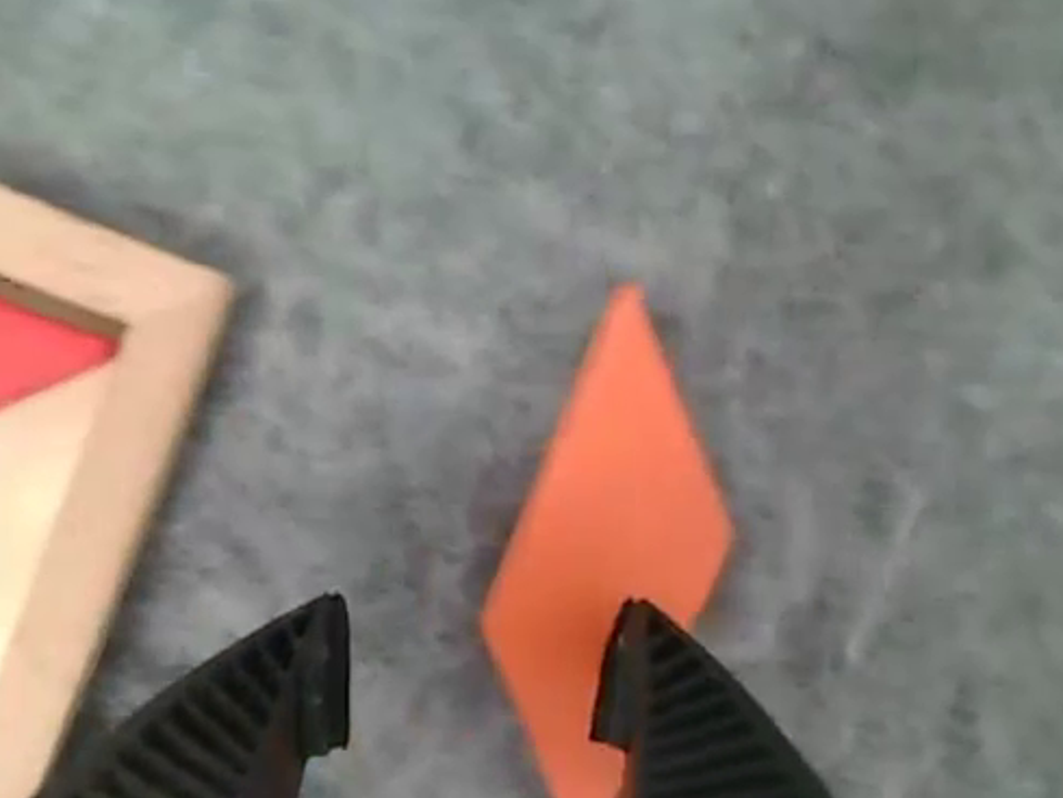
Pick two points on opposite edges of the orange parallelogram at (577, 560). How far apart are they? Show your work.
True size ≈ 2.8 cm
Endpoints: (511, 533), (699, 610)
Size in the image = √((699 − 511)² + (610 − 533)²) = 203 px
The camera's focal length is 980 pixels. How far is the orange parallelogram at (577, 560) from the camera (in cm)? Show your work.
Depth = focal length × true size ÷ size in the image = 980 × 2.8 ÷ 203 = 13.5 cm
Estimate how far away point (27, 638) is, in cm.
13.0
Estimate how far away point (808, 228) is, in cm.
13.2
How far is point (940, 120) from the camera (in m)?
0.13
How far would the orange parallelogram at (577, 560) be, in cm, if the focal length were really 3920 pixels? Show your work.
Depth = focal length × true size ÷ size in the image = 3920 × 2.8 ÷ 203 = 54.1 cm
